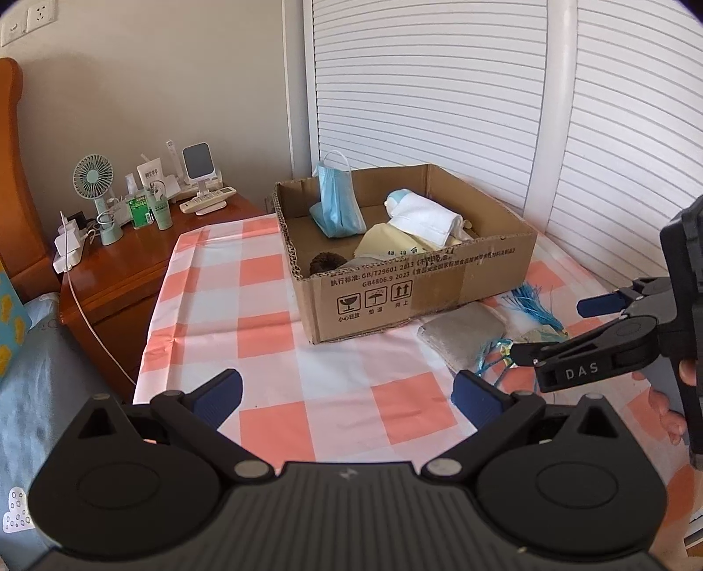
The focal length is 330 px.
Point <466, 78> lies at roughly 49.5 cm from the camera.
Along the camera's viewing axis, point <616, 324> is 16.0 cm out.
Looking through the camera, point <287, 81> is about 84.9 cm away.
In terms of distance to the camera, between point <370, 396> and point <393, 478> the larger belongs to point <370, 396>.
